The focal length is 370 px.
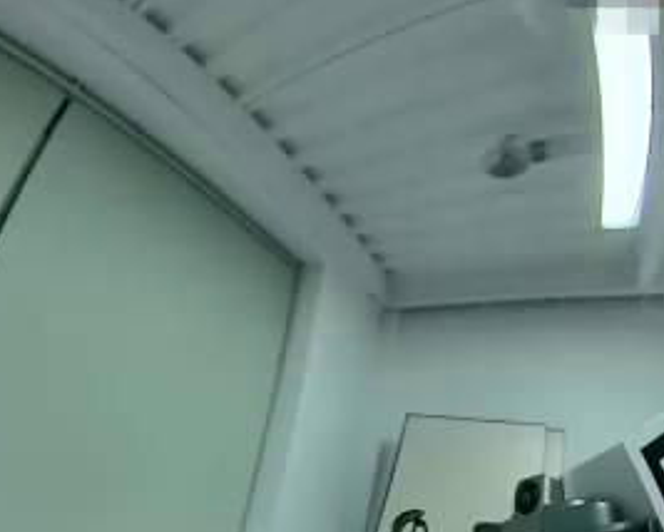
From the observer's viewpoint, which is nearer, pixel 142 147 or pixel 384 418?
pixel 142 147

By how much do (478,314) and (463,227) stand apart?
29.80 inches

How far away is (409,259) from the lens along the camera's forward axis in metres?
3.121

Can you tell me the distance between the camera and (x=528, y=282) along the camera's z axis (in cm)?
284.0

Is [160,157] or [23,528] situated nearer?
[23,528]

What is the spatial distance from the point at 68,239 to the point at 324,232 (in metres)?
1.625

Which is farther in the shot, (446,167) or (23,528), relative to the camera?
(446,167)

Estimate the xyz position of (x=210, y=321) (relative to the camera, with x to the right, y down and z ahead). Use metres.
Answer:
(-0.642, 0.285, 1.940)

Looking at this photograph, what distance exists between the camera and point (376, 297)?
321.0cm

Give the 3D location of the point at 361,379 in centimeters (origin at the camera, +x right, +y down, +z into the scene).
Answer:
(25.4, 86.0, 289.7)

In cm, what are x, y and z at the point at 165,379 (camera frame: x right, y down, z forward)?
(-78.3, 52.1, 161.7)

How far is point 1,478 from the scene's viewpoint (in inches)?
34.19

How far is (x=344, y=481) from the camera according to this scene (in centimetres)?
249.7

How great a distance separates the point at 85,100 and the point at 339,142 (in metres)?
1.338

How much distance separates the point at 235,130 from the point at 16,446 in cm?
186.1

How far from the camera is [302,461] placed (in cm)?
212.1

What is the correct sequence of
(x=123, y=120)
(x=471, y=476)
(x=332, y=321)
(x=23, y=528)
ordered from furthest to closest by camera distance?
(x=332, y=321) → (x=471, y=476) → (x=123, y=120) → (x=23, y=528)

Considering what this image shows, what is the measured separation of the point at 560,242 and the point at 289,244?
1811 mm

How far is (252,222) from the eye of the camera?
2344 millimetres

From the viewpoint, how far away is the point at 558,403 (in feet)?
7.852

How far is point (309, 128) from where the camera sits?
216.9 cm

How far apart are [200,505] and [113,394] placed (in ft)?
2.653

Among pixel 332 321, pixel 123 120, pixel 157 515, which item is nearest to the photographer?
pixel 157 515
